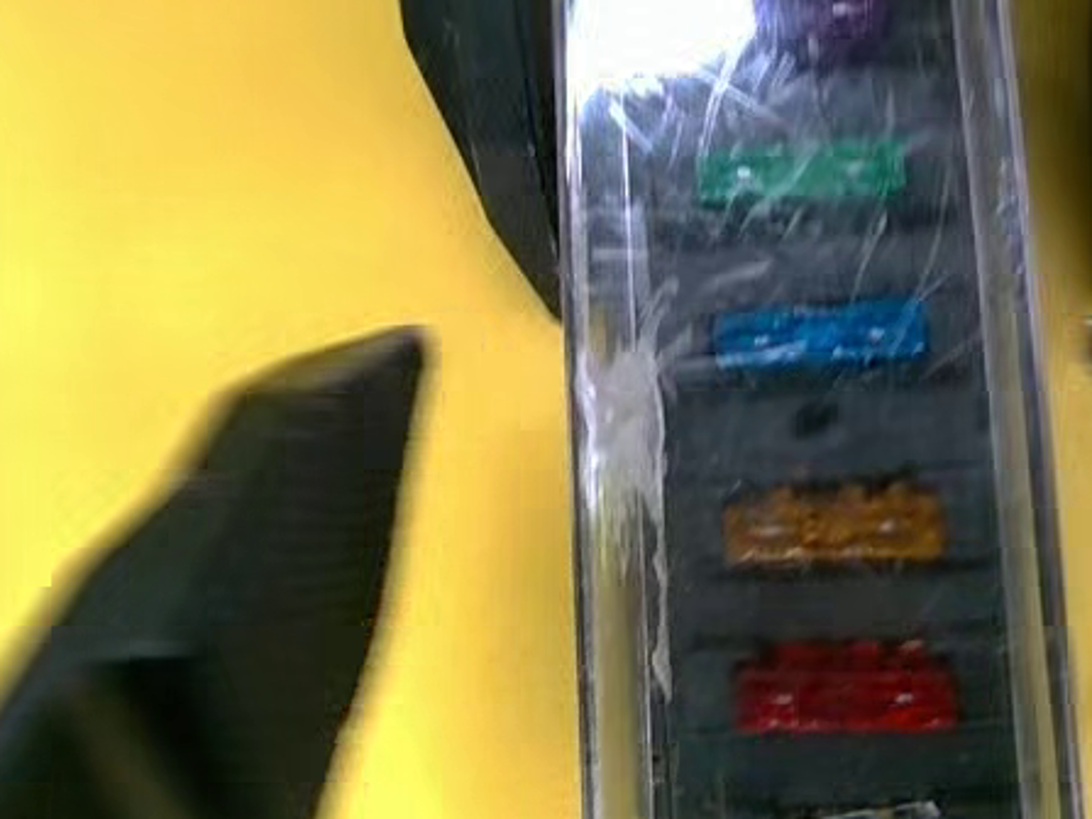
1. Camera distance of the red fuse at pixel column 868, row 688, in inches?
3.5 in.
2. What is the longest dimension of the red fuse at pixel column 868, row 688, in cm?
2.0 cm.
